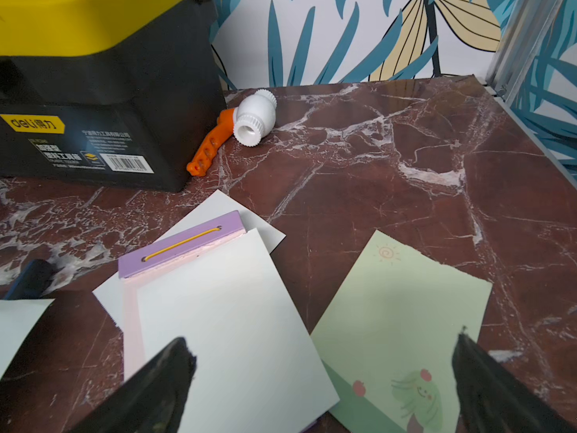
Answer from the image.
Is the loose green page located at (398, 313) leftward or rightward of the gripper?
My answer: right.
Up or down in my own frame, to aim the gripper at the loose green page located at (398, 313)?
For pointing at the loose green page located at (398, 313), the required vertical shift in the gripper frame is down.
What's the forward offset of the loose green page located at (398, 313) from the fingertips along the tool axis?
The loose green page located at (398, 313) is 0.070 m ahead.
